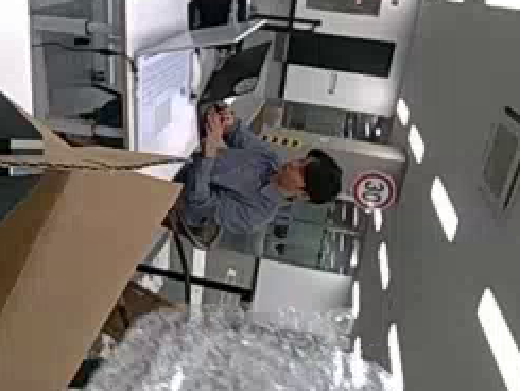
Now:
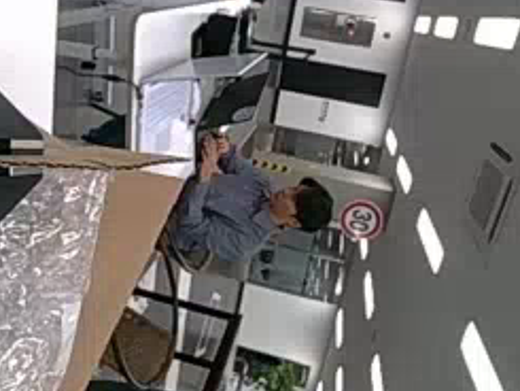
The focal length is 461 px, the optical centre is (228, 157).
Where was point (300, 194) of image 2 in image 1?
[308, 166]
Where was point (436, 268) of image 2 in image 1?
[451, 237]
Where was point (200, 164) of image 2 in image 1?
[204, 139]
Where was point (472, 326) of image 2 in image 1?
[488, 292]
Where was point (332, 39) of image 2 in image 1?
[338, 9]
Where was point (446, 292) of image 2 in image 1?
[462, 260]
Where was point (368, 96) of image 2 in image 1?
[377, 66]
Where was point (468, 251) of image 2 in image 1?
[483, 219]
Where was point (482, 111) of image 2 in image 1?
[495, 75]
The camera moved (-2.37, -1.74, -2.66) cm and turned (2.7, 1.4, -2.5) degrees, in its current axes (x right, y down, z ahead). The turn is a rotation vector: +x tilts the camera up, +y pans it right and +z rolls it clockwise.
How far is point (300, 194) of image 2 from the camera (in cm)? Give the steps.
Same point in image 1: (308, 166)
Lens distortion: small
With the camera's turn undone = (308, 166) rotated by (-2.7, -1.4, 2.5) degrees = (296, 191)
Shift in x = 296 - 300 = -4 px, too small to triangulate
Estimated depth ≈ 189.2 cm
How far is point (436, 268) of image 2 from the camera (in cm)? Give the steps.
Same point in image 1: (451, 237)
Lens distortion: small
With the camera's turn undone = (451, 237) rotated by (-2.7, -1.4, 2.5) degrees = (435, 268)
Shift in x = 435 - 436 = -1 px, too small to triangulate
Estimated depth ≈ 498.8 cm
